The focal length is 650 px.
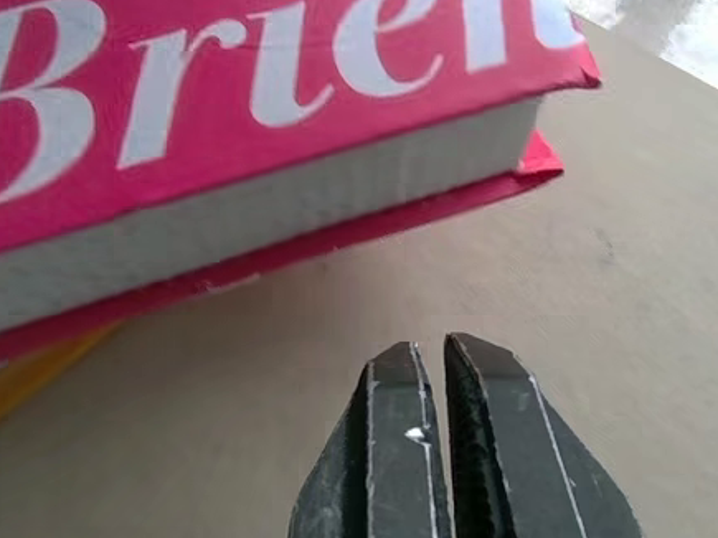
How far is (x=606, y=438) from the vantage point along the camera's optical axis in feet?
0.400

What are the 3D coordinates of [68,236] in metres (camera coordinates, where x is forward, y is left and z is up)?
(0.085, 0.038, 0.004)

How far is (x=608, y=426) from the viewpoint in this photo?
0.123 m

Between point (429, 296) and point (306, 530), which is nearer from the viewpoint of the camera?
point (306, 530)

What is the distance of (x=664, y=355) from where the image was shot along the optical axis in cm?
13.0

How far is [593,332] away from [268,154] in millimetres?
80

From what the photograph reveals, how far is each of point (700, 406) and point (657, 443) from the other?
0.012m

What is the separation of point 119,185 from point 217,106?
0.68 inches

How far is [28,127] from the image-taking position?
0.091 m

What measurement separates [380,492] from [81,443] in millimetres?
82

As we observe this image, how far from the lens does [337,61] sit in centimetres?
9.3

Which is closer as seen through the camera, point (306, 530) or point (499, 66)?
point (306, 530)

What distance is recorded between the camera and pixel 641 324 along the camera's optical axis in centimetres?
13.3

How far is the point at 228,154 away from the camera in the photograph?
88mm

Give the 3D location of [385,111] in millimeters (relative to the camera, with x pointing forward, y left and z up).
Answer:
(90, -4, 21)

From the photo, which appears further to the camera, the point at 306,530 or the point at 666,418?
the point at 666,418

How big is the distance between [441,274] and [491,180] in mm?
34

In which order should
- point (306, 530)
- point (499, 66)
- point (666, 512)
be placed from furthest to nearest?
point (666, 512), point (499, 66), point (306, 530)

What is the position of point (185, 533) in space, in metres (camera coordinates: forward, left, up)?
(0.114, 0.031, -0.047)

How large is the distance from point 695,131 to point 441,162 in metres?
0.093

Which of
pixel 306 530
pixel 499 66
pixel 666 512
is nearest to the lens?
pixel 306 530

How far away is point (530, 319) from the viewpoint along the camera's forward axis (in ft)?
0.438

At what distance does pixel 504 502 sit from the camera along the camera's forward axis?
0.061 meters
